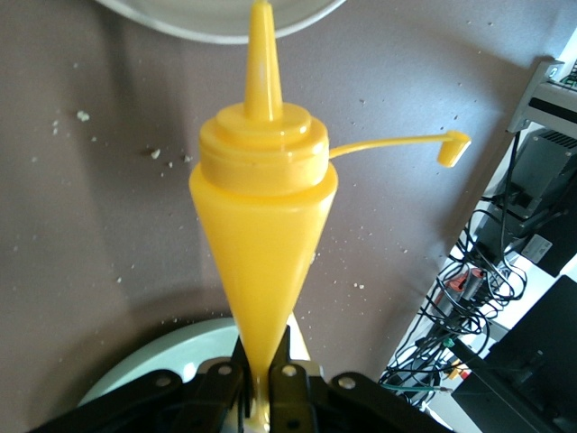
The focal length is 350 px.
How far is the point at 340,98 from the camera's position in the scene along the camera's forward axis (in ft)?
0.805

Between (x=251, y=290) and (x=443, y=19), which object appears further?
(x=443, y=19)

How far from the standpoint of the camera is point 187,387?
0.116 meters

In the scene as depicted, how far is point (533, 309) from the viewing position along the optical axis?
2.280 feet

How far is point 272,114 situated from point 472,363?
3.041ft

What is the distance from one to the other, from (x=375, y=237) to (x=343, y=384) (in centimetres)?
30.0

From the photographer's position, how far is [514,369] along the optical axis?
74.6 cm

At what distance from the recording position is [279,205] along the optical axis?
0.094 m

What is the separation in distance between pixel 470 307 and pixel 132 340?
0.761m

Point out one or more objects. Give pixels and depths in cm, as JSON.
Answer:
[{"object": "bottle", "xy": [261, 207], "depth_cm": 9.3}]

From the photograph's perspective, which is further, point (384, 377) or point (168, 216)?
point (384, 377)

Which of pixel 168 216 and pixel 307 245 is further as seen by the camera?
pixel 168 216

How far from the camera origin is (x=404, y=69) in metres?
0.265

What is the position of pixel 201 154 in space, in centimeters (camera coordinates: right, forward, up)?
(-2.5, 9.6, 1.7)

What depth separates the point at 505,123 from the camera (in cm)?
42.0

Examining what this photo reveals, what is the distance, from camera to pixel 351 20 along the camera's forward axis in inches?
8.40

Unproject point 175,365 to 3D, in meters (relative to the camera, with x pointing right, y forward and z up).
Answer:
(-0.098, 0.294, -0.125)

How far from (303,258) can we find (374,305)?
1.455 feet
